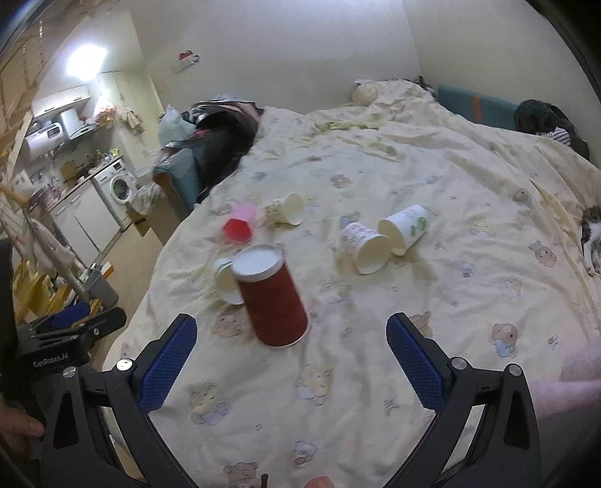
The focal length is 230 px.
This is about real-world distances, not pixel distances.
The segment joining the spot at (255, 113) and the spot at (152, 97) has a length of 2.84 metres.
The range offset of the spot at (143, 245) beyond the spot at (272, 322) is 1.54 metres.
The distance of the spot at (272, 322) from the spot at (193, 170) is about 0.64 metres.
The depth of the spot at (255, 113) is 1.23 metres.
